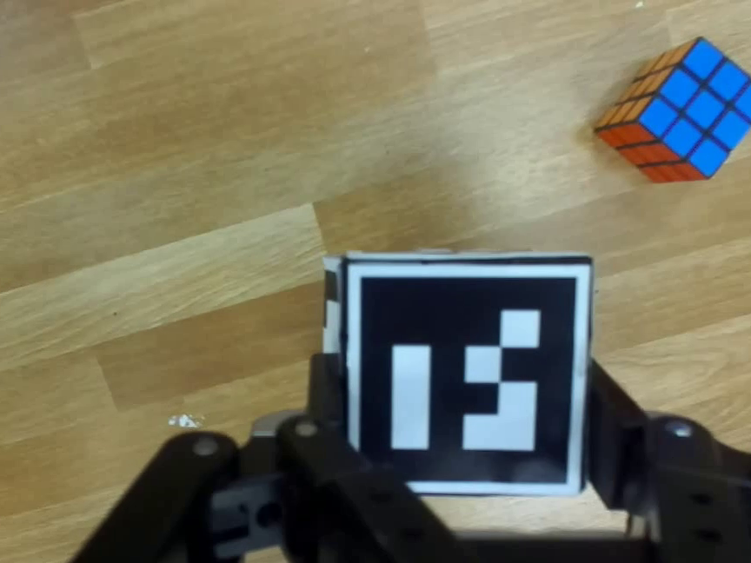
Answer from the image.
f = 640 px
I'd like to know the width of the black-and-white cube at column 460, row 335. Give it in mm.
55
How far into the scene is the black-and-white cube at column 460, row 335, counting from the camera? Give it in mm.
146
